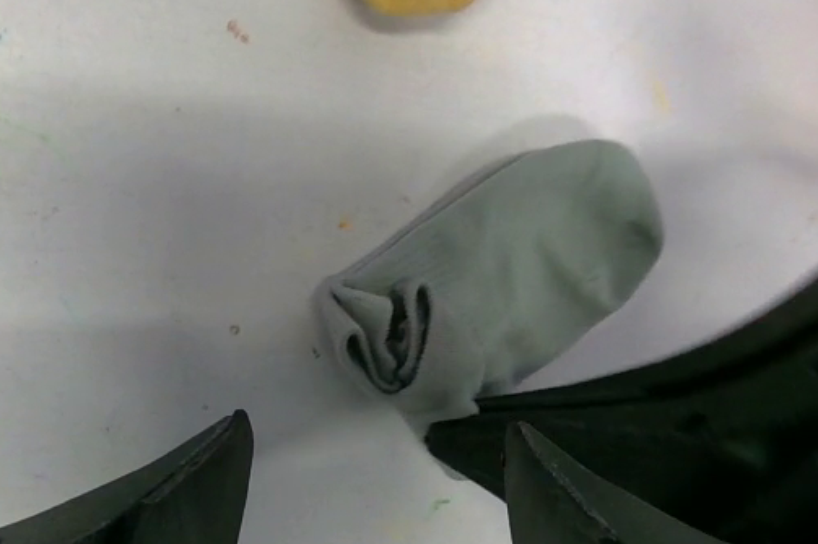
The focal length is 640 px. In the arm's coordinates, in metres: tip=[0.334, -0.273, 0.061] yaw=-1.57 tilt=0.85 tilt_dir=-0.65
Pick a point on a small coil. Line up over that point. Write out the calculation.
Small coil: at (386, 335)
Where the gripper would land: (288, 384)
Error right in the image ≈ 0.019 m
Error up in the image ≈ 0.017 m
Image right, in the arm's axes = (cos(yaw), sin(yaw)) = (cos(-1.57), sin(-1.57)) = (0.001, -1.000)
Image up, in the arm's axes = (-sin(yaw), cos(yaw)) = (1.000, 0.001)
Move = error right × image right + error up × image up = 0.019 × (0.001, -1.000) + 0.017 × (1.000, 0.001) = (0.017, -0.019) m
Target = tip + move = (0.334, -0.273) + (0.017, -0.019) = (0.351, -0.292) m
Length of the move = √(0.017² + (-0.019)²) = 0.025 m
Already lined up (within 0.02 m)? 0.025 ≥ 0.02, so no
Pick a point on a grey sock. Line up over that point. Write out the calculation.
Grey sock: at (521, 273)
Where the gripper would land: (288, 384)
Error right in the image ≈ 0.081 m
Error up in the image ≈ 0.030 m
Image right, in the arm's axes = (cos(yaw), sin(yaw)) = (cos(-1.57), sin(-1.57)) = (0.001, -1.000)
Image up, in the arm's axes = (-sin(yaw), cos(yaw)) = (1.000, 0.001)
Move = error right × image right + error up × image up = 0.081 × (0.001, -1.000) + 0.030 × (1.000, 0.001) = (0.030, -0.081) m
Target = tip + move = (0.334, -0.273) + (0.030, -0.081) = (0.364, -0.354) m
Length of the move = √(0.030² + (-0.081)²) = 0.086 m
Already lined up (within 0.02 m)? 0.086 ≥ 0.02, so no
